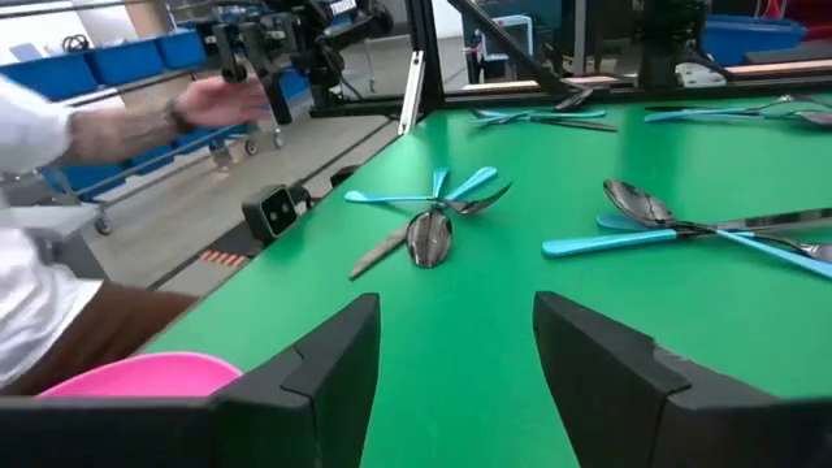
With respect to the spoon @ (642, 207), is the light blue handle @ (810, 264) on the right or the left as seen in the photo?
right
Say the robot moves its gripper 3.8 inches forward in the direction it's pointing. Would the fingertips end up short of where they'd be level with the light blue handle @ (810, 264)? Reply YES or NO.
YES
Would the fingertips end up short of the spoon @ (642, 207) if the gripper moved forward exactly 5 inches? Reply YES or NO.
YES
